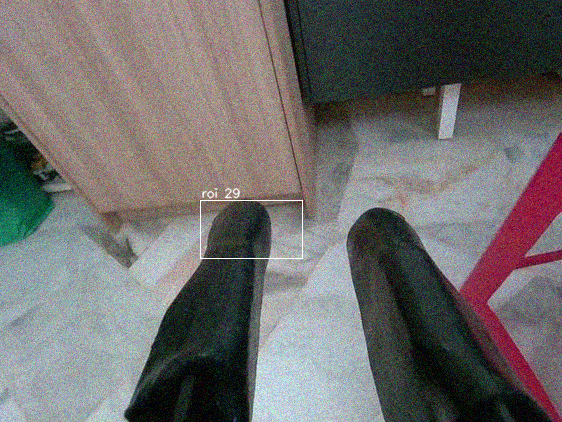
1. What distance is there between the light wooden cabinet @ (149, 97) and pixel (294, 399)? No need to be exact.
61 cm
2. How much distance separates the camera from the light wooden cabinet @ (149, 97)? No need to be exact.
67 cm
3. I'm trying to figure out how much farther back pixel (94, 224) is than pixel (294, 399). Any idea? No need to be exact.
42 cm
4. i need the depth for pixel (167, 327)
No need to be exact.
6 cm
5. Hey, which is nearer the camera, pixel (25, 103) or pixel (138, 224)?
pixel (25, 103)
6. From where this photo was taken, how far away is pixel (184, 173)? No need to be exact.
81 cm
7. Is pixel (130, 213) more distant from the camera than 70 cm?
yes
